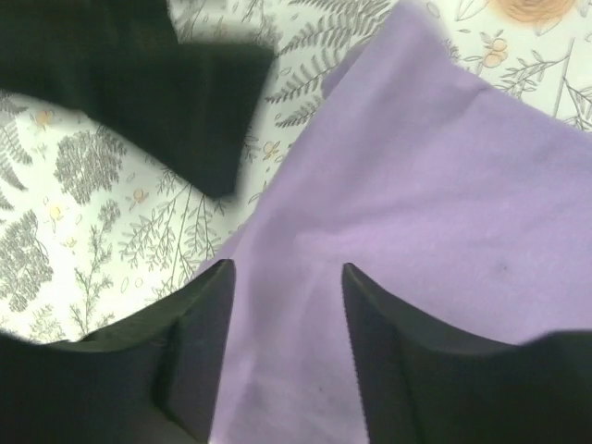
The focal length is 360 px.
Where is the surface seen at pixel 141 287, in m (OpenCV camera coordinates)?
(-0.100, 0.042, 0.247)

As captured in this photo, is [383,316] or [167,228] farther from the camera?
[167,228]

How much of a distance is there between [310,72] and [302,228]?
0.371ft

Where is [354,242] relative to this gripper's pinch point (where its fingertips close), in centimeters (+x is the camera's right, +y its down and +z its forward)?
(3.6, -0.9, 4.0)

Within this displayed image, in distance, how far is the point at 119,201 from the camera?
10.20 inches

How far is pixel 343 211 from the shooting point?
0.632ft

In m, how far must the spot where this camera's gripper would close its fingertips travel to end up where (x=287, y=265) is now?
0.04

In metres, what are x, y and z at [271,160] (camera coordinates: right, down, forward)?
(-0.011, -0.042, 0.237)

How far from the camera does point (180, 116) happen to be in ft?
0.43

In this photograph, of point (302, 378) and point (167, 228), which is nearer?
point (302, 378)

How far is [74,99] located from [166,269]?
0.15 m

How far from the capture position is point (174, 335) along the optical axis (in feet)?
0.25

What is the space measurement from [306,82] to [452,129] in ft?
0.32

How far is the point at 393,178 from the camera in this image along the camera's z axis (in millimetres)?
193

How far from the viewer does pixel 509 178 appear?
186 millimetres

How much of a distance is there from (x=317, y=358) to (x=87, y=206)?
7.82 inches

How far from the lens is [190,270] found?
24.0cm

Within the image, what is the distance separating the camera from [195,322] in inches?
3.55

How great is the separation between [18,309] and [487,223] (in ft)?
1.05

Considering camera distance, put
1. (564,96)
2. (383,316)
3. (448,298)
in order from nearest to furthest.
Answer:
(383,316)
(448,298)
(564,96)

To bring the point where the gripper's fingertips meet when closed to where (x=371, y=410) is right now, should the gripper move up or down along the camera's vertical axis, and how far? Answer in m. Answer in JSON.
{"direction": "down", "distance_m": 0.029}

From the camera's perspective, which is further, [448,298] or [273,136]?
[273,136]

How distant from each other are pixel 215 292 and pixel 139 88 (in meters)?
0.07

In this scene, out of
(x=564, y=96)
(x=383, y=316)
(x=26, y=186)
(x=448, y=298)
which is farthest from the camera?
(x=26, y=186)

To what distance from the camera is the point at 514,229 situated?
0.18 m

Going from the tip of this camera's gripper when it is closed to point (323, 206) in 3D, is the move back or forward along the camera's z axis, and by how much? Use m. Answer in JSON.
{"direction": "forward", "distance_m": 0.043}

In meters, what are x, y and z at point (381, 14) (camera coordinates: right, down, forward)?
(0.060, -0.137, 0.233)
